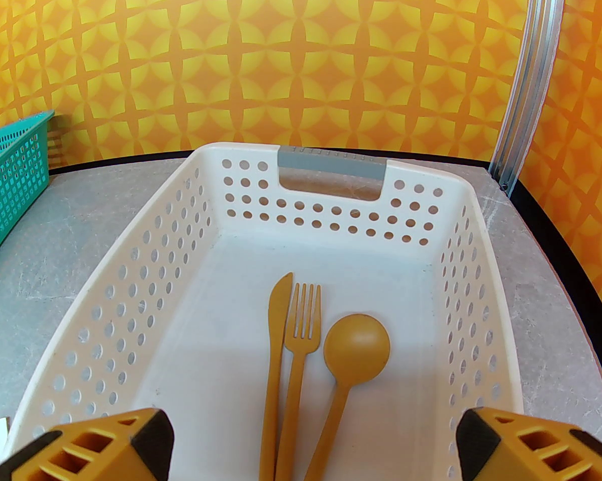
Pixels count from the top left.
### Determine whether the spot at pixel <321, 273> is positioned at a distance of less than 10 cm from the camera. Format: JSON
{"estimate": false}

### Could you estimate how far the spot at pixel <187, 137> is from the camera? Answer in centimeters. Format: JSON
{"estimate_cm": 42.6}

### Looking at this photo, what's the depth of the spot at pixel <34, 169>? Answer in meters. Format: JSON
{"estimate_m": 0.334}

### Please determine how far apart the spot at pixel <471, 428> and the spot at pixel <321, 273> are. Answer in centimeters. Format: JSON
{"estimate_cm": 18.9}

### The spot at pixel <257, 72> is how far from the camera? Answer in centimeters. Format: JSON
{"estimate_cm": 37.1}

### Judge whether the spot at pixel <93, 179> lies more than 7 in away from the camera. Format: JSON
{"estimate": true}

